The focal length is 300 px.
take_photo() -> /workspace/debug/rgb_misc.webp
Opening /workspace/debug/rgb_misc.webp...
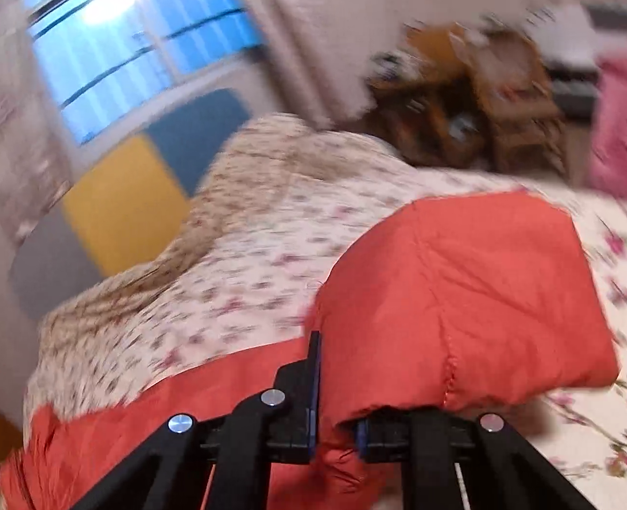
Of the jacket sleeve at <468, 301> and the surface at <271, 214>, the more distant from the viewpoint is the surface at <271, 214>.
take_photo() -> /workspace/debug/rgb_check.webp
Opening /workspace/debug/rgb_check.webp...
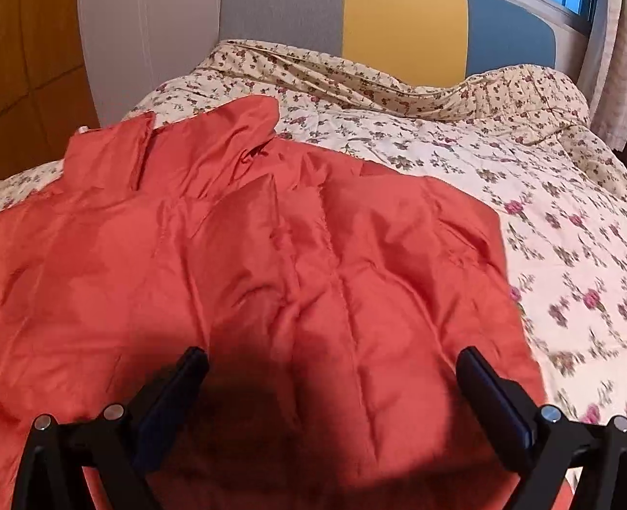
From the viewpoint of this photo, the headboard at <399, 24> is 65.7 centimetres away.
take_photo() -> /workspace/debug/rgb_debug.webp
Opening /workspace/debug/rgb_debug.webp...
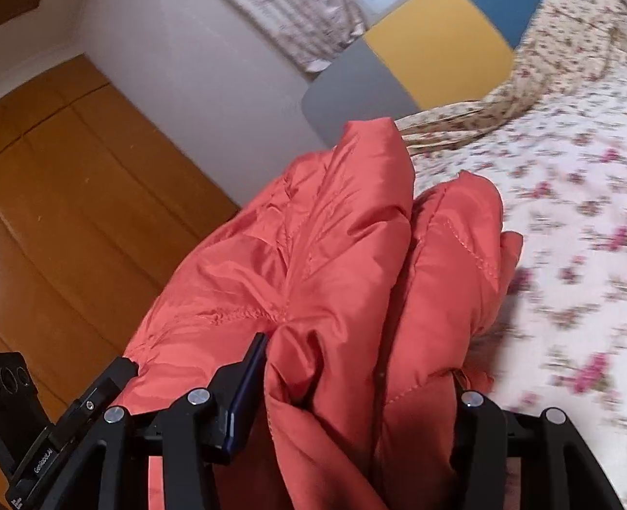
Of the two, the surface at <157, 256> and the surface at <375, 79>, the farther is the surface at <157, 256>.
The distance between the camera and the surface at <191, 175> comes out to 180.6 centimetres.
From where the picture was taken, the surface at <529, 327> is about 18.3 centimetres away.
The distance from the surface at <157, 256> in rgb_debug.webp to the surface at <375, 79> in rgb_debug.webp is 135.6 centimetres.
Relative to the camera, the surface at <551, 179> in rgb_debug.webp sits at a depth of 25.1 centimetres.
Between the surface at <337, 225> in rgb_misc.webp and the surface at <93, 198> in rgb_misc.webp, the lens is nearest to the surface at <337, 225> in rgb_misc.webp.
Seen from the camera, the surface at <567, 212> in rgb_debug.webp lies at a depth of 21.2 centimetres.
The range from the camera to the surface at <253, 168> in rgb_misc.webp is 101.3 centimetres.
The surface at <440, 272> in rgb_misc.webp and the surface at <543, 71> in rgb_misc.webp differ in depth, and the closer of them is the surface at <440, 272> in rgb_misc.webp.
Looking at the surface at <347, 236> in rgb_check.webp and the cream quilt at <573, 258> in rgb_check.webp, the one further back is the cream quilt at <573, 258> in rgb_check.webp.
